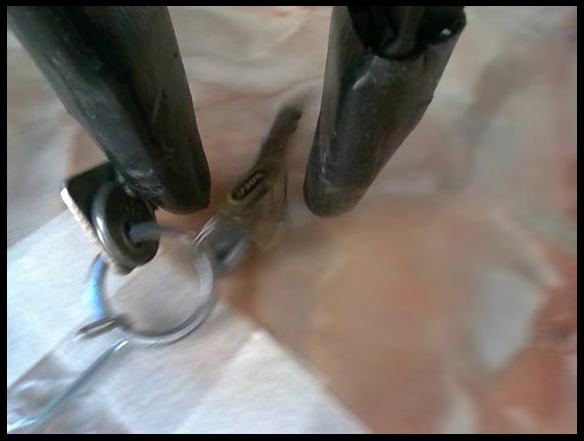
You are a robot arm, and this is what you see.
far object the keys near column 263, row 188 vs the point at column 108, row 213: The keys near column 263, row 188.
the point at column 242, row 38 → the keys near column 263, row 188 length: 7cm.
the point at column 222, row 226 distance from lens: 10cm.
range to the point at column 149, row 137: 7cm.
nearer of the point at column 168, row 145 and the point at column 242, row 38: The point at column 168, row 145.
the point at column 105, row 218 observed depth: 8cm.
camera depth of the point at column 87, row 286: 9cm.
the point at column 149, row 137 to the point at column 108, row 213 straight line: 2cm.
